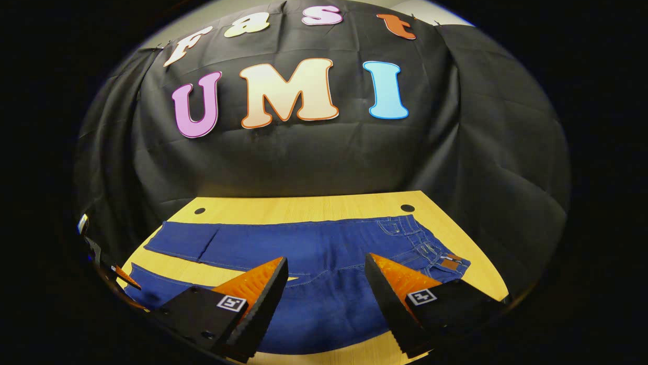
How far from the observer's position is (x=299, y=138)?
505mm

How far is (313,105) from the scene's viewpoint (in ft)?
1.542

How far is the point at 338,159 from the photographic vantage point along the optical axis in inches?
21.31

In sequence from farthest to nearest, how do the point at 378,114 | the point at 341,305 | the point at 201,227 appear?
the point at 378,114 → the point at 201,227 → the point at 341,305

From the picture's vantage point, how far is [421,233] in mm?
359

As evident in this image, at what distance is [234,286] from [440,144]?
2.551 ft

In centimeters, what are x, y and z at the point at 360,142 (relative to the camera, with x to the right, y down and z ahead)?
(12.1, -14.9, 52.9)

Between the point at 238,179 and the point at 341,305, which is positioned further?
the point at 238,179

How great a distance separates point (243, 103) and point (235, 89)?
0.073 metres

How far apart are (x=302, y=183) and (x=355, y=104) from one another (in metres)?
0.345

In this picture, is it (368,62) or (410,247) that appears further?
(368,62)

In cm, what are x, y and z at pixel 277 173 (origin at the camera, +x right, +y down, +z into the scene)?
(-15.5, -3.6, 54.1)

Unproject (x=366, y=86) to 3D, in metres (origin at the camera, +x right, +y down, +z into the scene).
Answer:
(0.142, -0.367, 0.463)

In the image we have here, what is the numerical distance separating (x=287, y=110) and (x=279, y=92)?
0.076 metres

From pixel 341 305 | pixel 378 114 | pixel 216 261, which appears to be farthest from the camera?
pixel 378 114

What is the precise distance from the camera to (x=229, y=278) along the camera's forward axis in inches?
9.82

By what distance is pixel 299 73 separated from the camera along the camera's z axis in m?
0.426

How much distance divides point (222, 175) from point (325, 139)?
39.1cm

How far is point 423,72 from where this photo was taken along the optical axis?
1.449 feet

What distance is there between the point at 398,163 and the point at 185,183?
2.801 ft

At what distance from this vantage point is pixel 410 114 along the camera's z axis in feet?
1.676

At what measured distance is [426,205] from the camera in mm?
488
